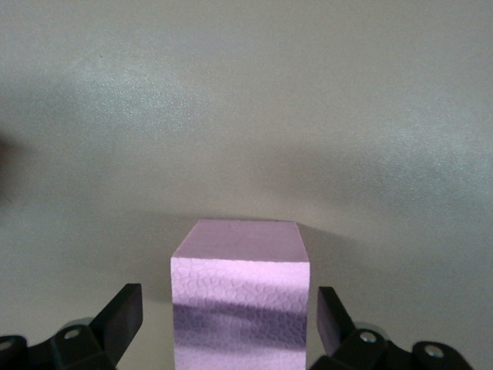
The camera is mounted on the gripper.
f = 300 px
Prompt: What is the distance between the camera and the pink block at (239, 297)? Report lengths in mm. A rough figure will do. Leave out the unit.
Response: 126

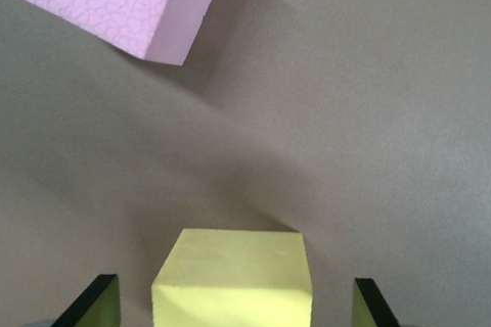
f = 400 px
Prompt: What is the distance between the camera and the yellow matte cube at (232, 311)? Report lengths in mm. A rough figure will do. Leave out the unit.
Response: 154

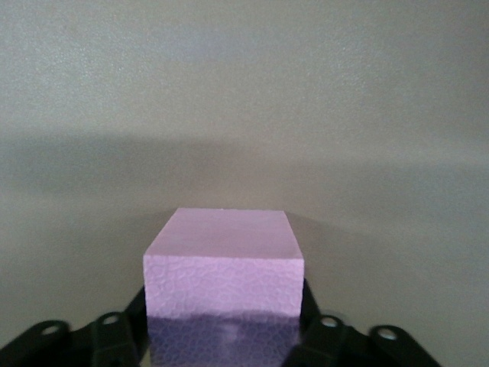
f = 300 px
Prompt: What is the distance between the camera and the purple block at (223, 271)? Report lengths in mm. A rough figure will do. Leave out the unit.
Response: 112

